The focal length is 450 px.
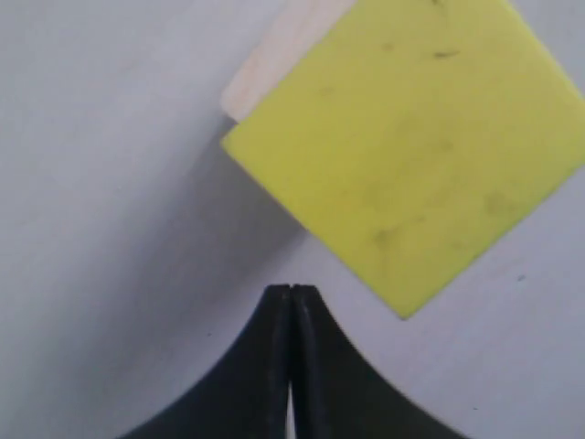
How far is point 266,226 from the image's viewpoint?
0.239 m

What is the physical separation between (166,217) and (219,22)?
100mm

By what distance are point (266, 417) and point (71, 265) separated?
206mm

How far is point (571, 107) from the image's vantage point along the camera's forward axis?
0.095m

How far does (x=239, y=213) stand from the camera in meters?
0.236

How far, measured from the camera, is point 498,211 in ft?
0.328

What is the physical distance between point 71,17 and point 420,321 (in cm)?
23.7

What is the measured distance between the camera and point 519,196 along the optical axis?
0.099 meters

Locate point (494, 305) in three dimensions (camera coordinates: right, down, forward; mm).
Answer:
(116, 60, 258)

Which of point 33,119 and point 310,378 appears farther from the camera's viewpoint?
point 33,119

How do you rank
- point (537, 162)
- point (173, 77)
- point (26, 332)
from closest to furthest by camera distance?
point (537, 162), point (173, 77), point (26, 332)

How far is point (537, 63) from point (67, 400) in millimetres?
275

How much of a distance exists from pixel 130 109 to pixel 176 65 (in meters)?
0.031

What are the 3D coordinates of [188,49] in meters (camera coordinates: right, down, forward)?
(-0.049, -0.071, 0.216)

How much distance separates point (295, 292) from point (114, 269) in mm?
159

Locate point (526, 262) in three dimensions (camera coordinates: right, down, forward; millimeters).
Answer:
(131, 36, 253)

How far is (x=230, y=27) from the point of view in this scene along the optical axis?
0.215 metres

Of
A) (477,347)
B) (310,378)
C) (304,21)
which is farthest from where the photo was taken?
(477,347)

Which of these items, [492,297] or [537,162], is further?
[492,297]

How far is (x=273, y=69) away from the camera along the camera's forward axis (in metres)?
0.146

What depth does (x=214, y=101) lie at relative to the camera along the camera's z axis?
0.222m

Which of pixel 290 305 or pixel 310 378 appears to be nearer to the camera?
pixel 310 378

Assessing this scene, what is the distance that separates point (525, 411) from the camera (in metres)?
0.276
